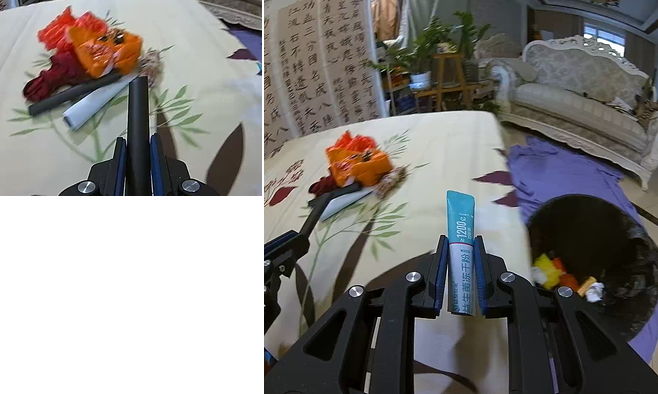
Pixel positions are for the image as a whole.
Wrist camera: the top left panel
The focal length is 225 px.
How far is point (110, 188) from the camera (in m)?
0.078
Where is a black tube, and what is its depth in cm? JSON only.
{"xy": [137, 135], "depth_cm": 11.7}
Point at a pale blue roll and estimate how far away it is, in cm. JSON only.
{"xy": [95, 108], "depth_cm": 19.3}
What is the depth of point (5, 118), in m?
0.192
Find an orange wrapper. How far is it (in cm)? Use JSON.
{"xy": [106, 53], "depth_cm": 20.5}
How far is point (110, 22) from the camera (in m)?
0.336
